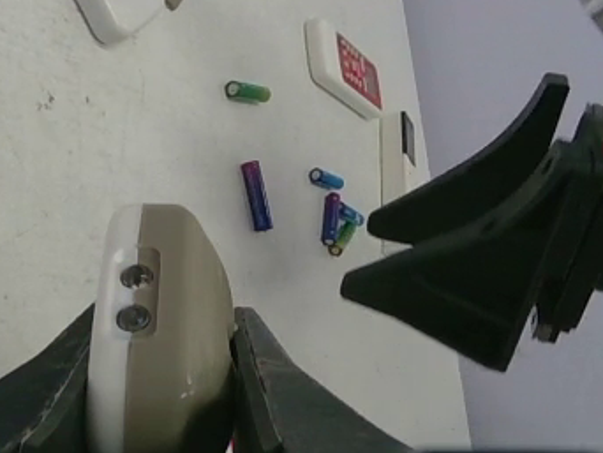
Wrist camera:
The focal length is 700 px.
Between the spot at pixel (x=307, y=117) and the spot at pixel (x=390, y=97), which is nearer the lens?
spot at pixel (x=307, y=117)
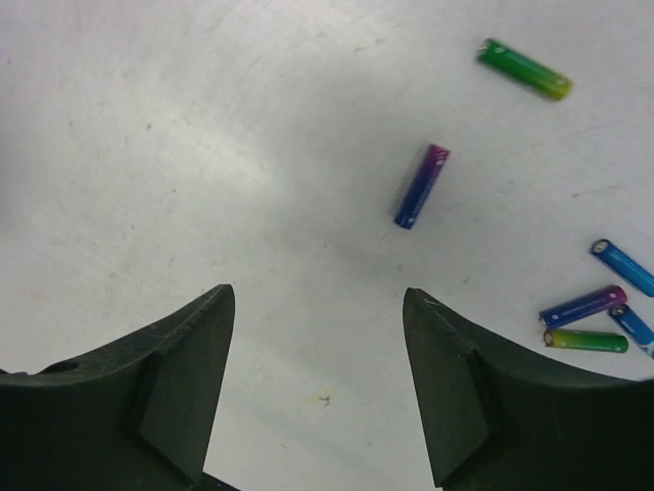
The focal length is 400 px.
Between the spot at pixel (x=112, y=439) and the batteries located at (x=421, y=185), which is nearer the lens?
spot at pixel (x=112, y=439)
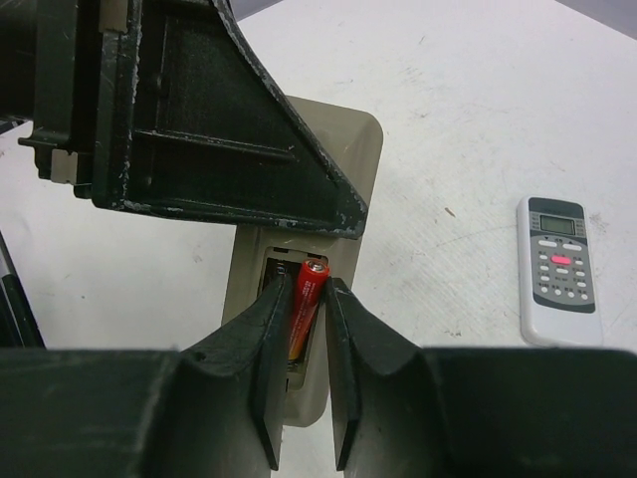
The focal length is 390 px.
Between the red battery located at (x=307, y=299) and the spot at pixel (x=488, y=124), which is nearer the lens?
red battery located at (x=307, y=299)
